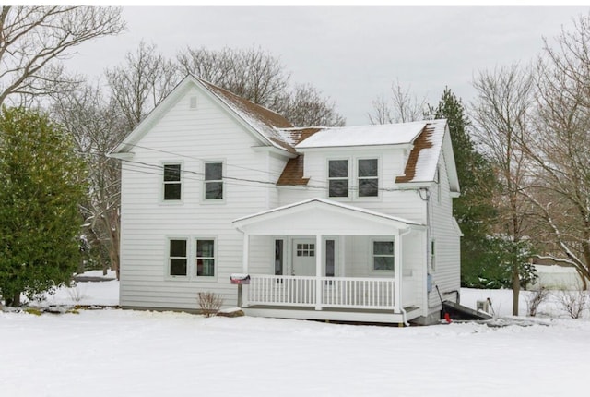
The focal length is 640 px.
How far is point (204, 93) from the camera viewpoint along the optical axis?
2095 cm

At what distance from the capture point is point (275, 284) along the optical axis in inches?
756

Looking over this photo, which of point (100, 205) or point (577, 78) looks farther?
point (100, 205)

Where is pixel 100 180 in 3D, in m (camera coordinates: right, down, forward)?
(-11.25, -1.04, 37.31)

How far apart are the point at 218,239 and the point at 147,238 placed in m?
2.61

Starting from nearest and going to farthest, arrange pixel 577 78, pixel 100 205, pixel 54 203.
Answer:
1. pixel 577 78
2. pixel 54 203
3. pixel 100 205

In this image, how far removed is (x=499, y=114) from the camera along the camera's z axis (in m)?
26.5

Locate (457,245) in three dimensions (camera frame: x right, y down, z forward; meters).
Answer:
(6.71, 1.92, 26.52)

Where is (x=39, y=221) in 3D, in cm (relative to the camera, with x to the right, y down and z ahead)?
(-767, 68, 1930)

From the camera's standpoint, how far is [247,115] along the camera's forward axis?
21344 millimetres

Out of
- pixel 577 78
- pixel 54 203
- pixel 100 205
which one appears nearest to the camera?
pixel 577 78

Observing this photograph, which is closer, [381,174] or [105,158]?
[381,174]

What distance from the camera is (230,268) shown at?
67.1 ft

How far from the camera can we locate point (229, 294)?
20.4m

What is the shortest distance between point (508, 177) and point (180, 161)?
1078 cm

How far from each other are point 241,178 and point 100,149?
1950 centimetres

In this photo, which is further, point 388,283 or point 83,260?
point 83,260

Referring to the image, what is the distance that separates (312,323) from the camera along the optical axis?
17.5m

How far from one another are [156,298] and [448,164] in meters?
11.7

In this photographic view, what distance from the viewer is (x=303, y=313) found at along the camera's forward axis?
1820 cm

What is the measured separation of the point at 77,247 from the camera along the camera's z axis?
20141 mm

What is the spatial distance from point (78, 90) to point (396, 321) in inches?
1067

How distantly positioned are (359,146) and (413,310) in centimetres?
524
